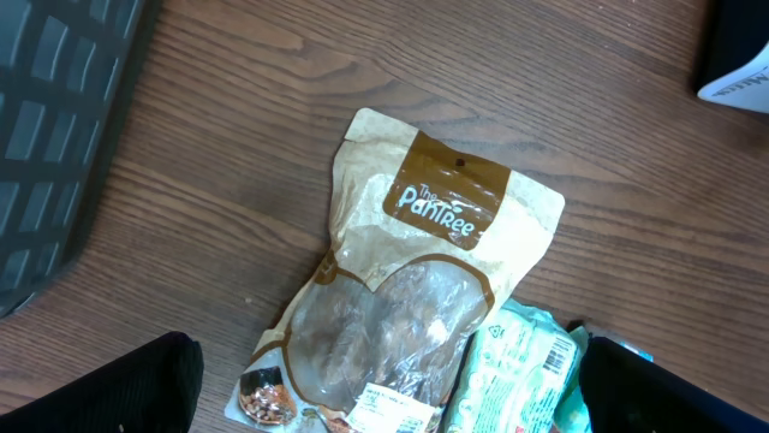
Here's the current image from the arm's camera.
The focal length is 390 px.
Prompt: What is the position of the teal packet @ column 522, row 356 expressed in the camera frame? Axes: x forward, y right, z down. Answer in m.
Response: (0.270, 0.095, 0.096)

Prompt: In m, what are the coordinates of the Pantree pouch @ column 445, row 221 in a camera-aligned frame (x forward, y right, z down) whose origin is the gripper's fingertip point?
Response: (0.156, 0.039, -0.031)

